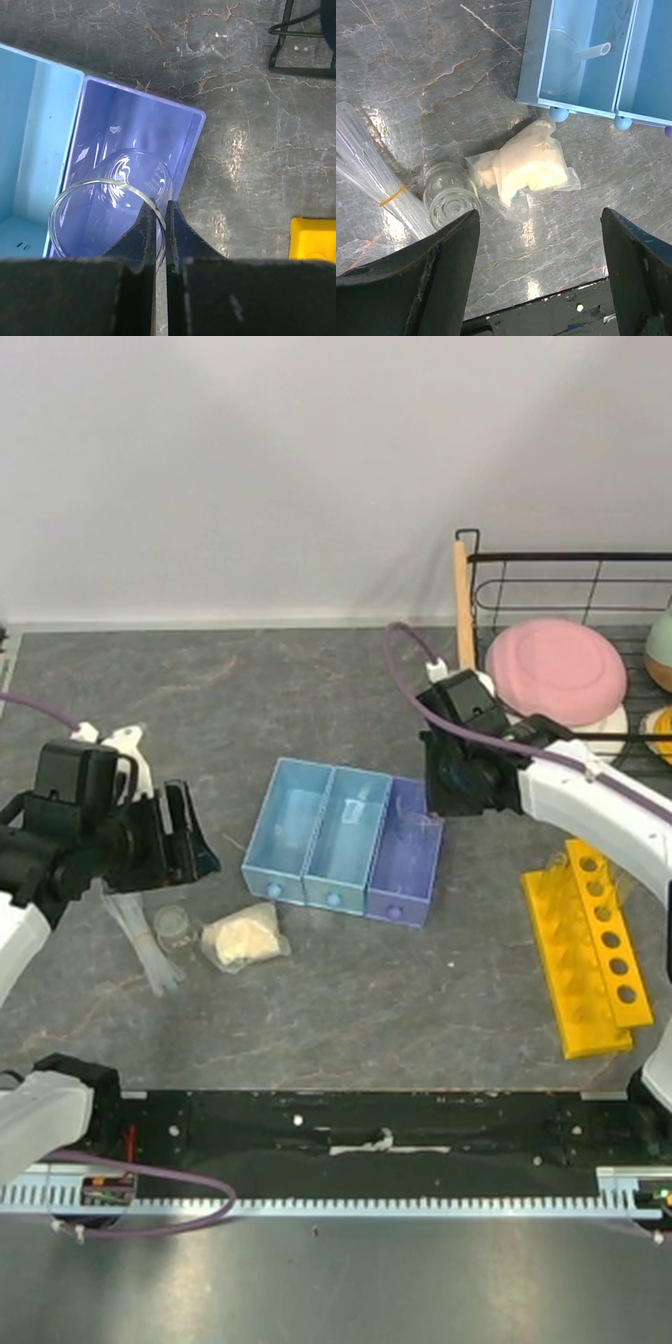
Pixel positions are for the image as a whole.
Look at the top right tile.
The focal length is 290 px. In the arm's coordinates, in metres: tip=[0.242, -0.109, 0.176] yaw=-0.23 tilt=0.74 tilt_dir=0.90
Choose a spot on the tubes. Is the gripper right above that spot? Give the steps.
Tubes: at (358, 166)
Going straight down, the gripper lands at: (489, 169)
Gap right in the image ≈ -0.107 m
Gap up in the image ≈ 0.009 m
Image right, in the arm's axes = (cos(yaw), sin(yaw)) = (cos(-0.23), sin(-0.23)) = (0.974, -0.228)
Image up, in the arm's axes = (-sin(yaw), cos(yaw)) = (0.228, 0.974)
Move = gap right × image right + gap up × image up = -0.107 × (0.974, -0.228) + 0.009 × (0.228, 0.974) = (-0.102, 0.033) m
Target = tip + move = (0.242, -0.109) + (-0.102, 0.033) = (0.140, -0.076) m
Distance to move = √((-0.102)² + 0.033²) = 0.107 m
Lined up (within 0.02 m)? 0.107 ≥ 0.02, so no
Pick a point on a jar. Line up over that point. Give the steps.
Jar: at (450, 195)
Going straight down, the gripper lands at: (489, 169)
Gap right in the image ≈ -0.039 m
Gap up in the image ≈ -0.007 m
Image right, in the arm's axes = (cos(yaw), sin(yaw)) = (cos(-0.23), sin(-0.23)) = (0.974, -0.228)
Image up, in the arm's axes = (-sin(yaw), cos(yaw)) = (0.228, 0.974)
Move = gap right × image right + gap up × image up = -0.039 × (0.974, -0.228) + (-0.007) × (0.228, 0.974) = (-0.040, 0.002) m
Target = tip + move = (0.242, -0.109) + (-0.040, 0.002) = (0.202, -0.107) m
Distance to move = √((-0.040)² + 0.002²) = 0.040 m
Lined up already (within 0.02 m)? 0.040 ≥ 0.02, so no
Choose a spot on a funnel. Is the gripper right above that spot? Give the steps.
Funnel: at (581, 55)
Going straight down, the gripper lands at: (489, 169)
Gap right in the image ≈ 0.074 m
Gap up in the image ≈ 0.099 m
Image right, in the arm's axes = (cos(yaw), sin(yaw)) = (cos(-0.23), sin(-0.23)) = (0.974, -0.228)
Image up, in the arm's axes = (-sin(yaw), cos(yaw)) = (0.228, 0.974)
Move = gap right × image right + gap up × image up = 0.074 × (0.974, -0.228) + 0.099 × (0.228, 0.974) = (0.095, 0.080) m
Target = tip + move = (0.242, -0.109) + (0.095, 0.080) = (0.337, -0.029) m
Distance to move = √(0.095² + 0.080²) = 0.124 m
Lined up (within 0.02 m)? 0.124 ≥ 0.02, so no
